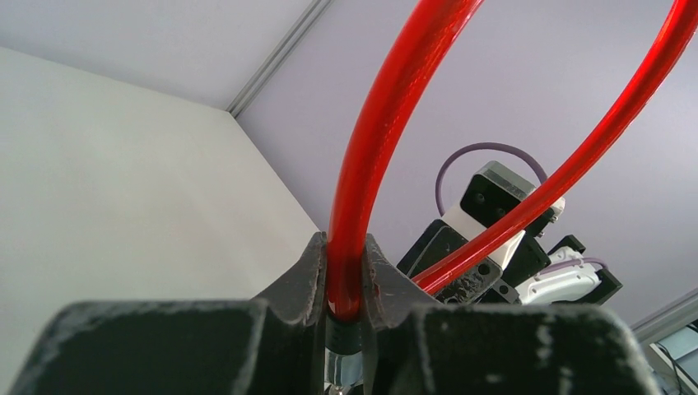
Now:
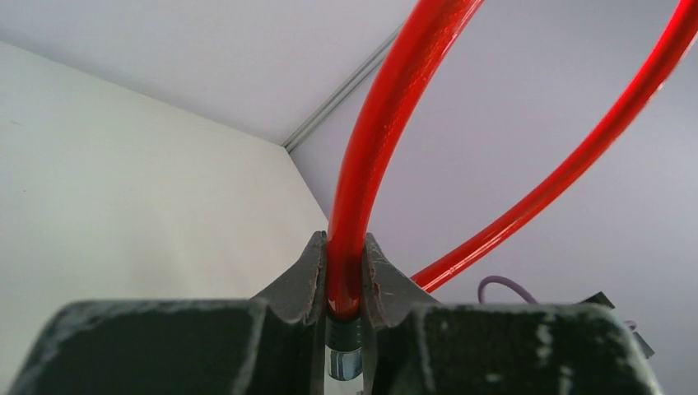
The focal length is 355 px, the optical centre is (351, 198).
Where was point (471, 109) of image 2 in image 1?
hidden
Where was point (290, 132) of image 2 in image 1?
[234, 94]
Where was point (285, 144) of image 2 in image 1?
[229, 108]
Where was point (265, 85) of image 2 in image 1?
[197, 44]
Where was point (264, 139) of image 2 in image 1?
[206, 106]
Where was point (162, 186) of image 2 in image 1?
[88, 167]
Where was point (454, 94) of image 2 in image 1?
hidden
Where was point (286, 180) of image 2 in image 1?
[236, 149]
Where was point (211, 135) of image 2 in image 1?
[141, 105]
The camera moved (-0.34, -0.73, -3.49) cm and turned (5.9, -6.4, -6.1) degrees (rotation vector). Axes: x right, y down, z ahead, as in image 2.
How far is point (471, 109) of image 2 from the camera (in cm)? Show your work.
In image 1: hidden, so can't triangulate
Estimated depth ≈ 86.5 cm
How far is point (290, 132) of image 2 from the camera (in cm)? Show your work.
In image 1: (234, 94)
Lens distortion: small
Corrected for the turn = (234, 94) rotated by (-5.9, 6.4, 6.1) degrees = (288, 126)
Disparity in y = 126 - 132 = -6 px, too small to triangulate
Estimated depth ≈ 105.2 cm
